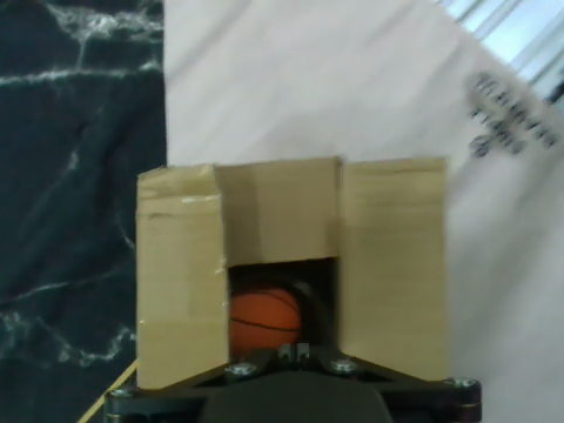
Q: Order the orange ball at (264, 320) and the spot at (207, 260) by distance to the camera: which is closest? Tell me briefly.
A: That would be the spot at (207, 260).
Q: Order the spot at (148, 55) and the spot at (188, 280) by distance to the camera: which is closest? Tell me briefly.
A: That would be the spot at (188, 280).
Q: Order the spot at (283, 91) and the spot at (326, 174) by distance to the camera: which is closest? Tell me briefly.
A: That would be the spot at (326, 174).
